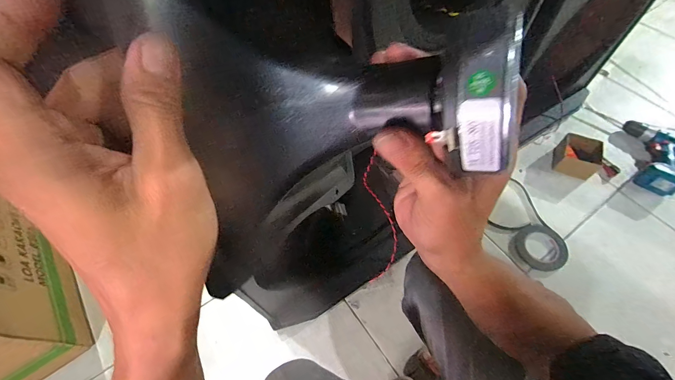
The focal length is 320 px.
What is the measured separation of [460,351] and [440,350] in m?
0.03

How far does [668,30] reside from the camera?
1.40m

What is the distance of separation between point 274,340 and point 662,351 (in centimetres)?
89.4

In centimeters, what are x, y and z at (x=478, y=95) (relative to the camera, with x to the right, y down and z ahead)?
(5.7, -3.8, 13.1)

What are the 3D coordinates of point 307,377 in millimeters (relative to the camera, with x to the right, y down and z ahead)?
(-36, 222, 383)

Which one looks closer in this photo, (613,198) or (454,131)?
(454,131)

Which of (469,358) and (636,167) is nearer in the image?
(469,358)

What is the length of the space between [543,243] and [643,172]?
1.352 ft

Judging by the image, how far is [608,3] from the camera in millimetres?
837

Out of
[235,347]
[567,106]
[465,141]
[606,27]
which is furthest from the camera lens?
[567,106]

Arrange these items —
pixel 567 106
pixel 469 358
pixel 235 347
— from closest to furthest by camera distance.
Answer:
pixel 469 358 → pixel 235 347 → pixel 567 106

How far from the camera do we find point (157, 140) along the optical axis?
130mm

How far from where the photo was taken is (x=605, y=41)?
912mm

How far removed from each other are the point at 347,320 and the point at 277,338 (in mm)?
168

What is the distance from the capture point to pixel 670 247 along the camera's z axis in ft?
2.76

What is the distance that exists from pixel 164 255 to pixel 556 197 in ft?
3.45

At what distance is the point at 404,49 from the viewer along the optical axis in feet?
0.62

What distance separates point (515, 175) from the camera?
95.2 centimetres

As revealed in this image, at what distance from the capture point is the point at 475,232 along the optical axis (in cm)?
20.8

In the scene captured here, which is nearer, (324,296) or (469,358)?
(469,358)

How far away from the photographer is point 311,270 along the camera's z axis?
767 millimetres

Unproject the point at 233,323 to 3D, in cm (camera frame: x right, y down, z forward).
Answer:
(-24.5, 31.4, 76.3)
